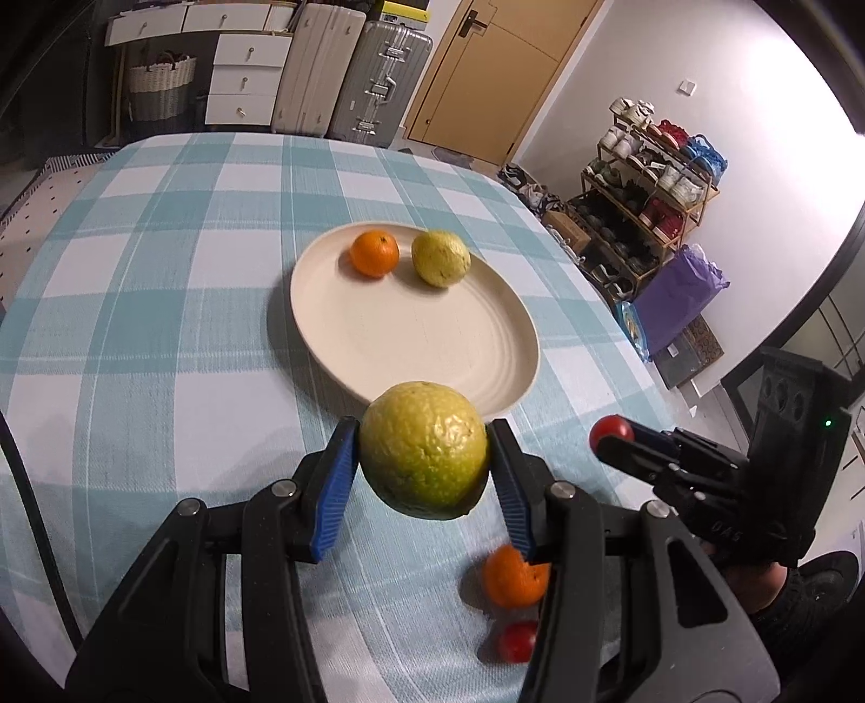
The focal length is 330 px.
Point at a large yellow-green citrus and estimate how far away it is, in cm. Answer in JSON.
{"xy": [421, 433], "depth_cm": 9.7}
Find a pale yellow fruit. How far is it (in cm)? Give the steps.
Location: (439, 254)
Opposite edges: (430, 231), (452, 284)
Size in pixels = √((452 - 430)² + (284 - 231)²) = 57 px
Real size ≈ 4.8 cm
Distance from the camera = focal length × real size / size in pixels = 330 × 4.8 / 57 = 27.8 cm
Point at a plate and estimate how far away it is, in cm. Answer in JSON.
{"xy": [377, 335], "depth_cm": 23.3}
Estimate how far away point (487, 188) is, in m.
0.54
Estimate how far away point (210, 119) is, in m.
1.06
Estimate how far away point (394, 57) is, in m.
1.11
